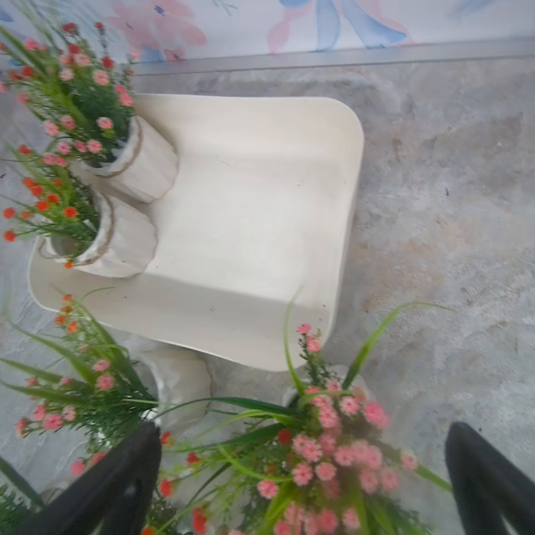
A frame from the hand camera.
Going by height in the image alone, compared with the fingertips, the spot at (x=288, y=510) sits lower.
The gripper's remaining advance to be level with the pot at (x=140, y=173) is 307 millimeters.
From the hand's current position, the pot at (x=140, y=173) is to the left.
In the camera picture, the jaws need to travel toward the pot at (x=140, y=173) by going up.
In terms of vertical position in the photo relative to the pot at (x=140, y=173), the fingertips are further down.
